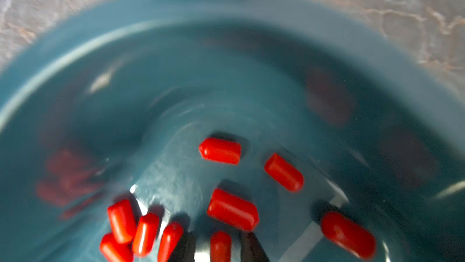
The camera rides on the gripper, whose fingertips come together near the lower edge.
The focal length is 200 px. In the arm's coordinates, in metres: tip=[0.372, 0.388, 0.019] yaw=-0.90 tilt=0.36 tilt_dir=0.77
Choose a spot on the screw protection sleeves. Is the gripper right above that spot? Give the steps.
Screw protection sleeves: at (233, 209)
Going straight down, the gripper lands at: (216, 246)
Gap right in the picture ≈ 0.009 m
Gap up in the picture ≈ 0.019 m
Picture right, in the arm's axes = (cos(yaw), sin(yaw)) = (cos(-0.90), sin(-0.90)) = (0.622, -0.783)
Picture up, in the arm's axes = (-sin(yaw), cos(yaw)) = (0.783, 0.622)
Move = gap right × picture right + gap up × picture up = 0.009 × (0.622, -0.783) + 0.019 × (0.783, 0.622) = (0.020, 0.005) m
Goal = tip + move = (0.372, 0.388) + (0.020, 0.005) = (0.392, 0.393) m
Distance to move = √(0.020² + 0.005²) = 0.021 m
Lined up (within 0.02 m)? 0.021 ≥ 0.02, so no
